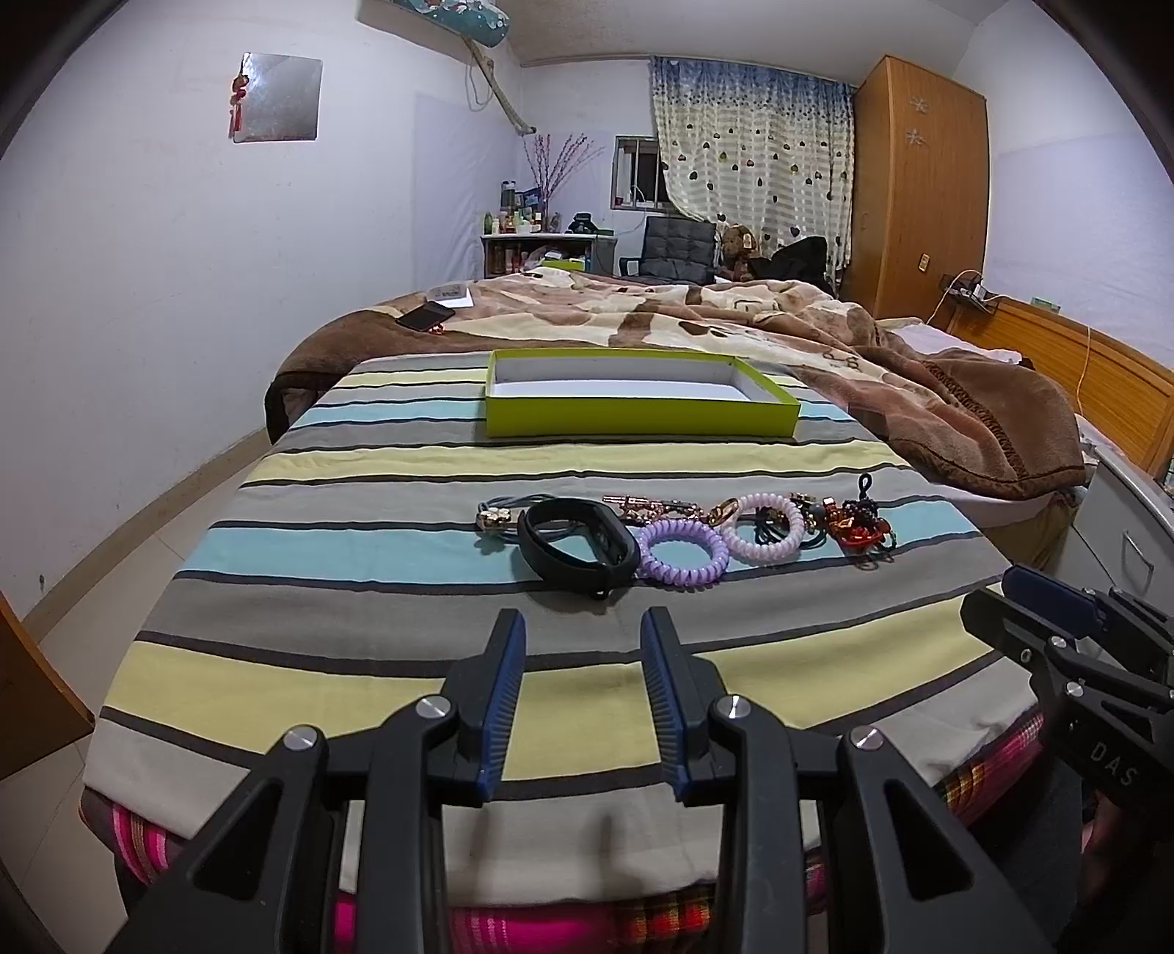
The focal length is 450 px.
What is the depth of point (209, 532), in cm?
22.5
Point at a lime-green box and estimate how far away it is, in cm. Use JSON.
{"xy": [719, 402], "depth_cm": 35.8}
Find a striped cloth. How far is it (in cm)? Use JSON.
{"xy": [340, 584], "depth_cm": 20.4}
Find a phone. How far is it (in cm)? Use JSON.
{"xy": [430, 316], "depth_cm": 94.8}
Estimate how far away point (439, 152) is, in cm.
173.9
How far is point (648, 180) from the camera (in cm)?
231.2
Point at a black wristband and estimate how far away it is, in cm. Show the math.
Pixel: (613, 541)
Opposite edges: (517, 532), (639, 559)
Apparent span = sqrt((639 - 517)^2 + (559 - 532)^2) = 125 px
True span ≈ 6.0 cm
Distance = focal length * true span / apparent span = 450 * 6.0 / 125 = 21.6 cm
